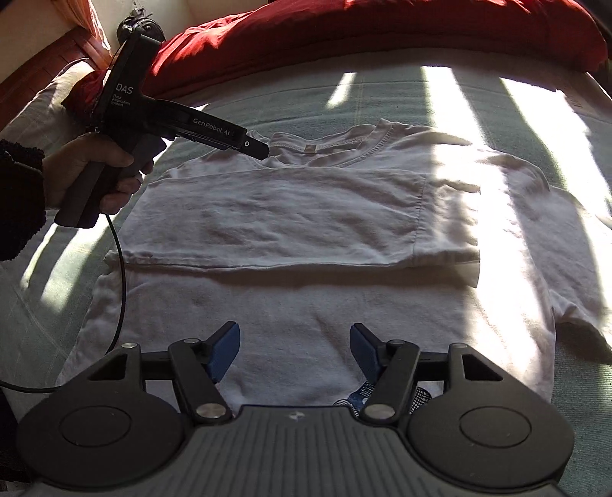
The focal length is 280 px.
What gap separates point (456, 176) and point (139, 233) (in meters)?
0.365

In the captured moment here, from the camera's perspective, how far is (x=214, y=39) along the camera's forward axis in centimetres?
53.5

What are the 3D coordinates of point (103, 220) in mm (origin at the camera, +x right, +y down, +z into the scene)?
(-324, -73, 399)

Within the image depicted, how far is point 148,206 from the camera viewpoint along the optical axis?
0.355m

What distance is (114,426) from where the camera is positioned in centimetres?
4.5

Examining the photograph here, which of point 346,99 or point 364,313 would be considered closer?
point 364,313

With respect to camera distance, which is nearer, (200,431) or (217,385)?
(200,431)

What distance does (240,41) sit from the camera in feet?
1.666

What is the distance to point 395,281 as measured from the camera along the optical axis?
195 millimetres

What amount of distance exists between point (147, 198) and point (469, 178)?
0.403 metres

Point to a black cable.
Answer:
[124, 275]

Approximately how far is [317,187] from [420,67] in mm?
334

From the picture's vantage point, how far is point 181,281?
0.258 m

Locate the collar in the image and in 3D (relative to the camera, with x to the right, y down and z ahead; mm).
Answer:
[344,147], at (54, -128, 296)

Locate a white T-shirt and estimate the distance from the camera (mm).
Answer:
(306, 214), 254 mm

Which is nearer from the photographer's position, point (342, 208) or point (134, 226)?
point (342, 208)

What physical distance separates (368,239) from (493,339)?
0.398 feet

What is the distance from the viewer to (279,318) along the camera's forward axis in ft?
0.681

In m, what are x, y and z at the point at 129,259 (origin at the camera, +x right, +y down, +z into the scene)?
(-0.198, -0.005, 0.298)

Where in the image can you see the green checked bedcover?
(46, 291)

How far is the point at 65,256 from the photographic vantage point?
0.386 m
